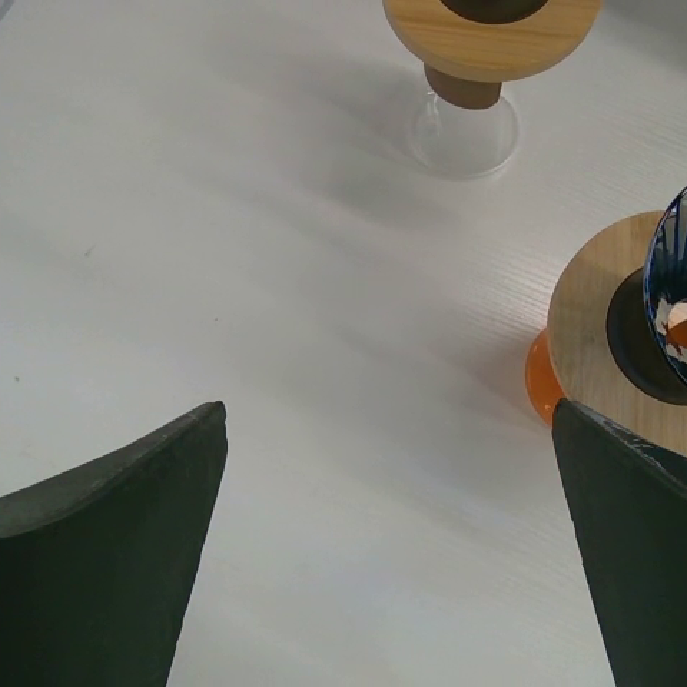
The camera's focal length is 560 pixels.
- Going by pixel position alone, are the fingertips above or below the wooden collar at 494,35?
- Below
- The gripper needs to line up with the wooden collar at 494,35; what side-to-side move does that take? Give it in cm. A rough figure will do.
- Right: 5 centimeters
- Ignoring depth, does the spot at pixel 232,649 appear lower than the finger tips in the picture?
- Yes
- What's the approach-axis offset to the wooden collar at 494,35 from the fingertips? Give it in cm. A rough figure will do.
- 23 centimeters
